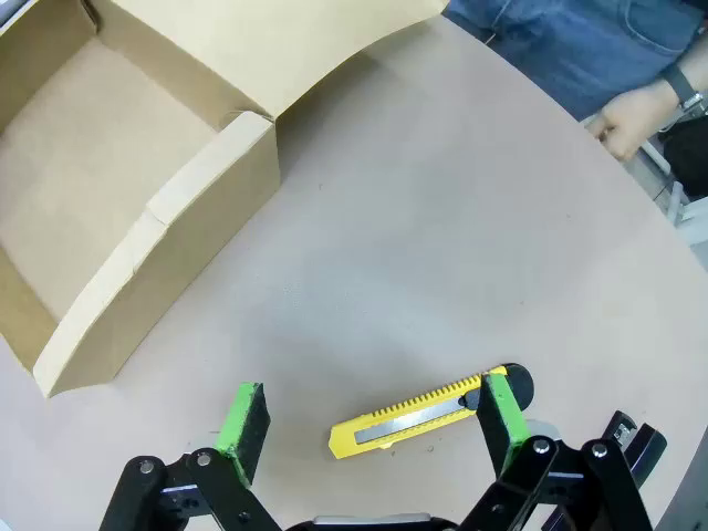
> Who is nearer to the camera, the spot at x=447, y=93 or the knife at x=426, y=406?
knife at x=426, y=406
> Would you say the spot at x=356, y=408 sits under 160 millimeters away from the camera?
No
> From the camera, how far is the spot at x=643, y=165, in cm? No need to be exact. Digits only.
129
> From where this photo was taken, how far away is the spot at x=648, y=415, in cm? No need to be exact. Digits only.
28
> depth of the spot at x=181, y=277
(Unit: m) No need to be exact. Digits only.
0.22
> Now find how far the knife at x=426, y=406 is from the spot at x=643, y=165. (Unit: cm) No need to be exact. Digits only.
164
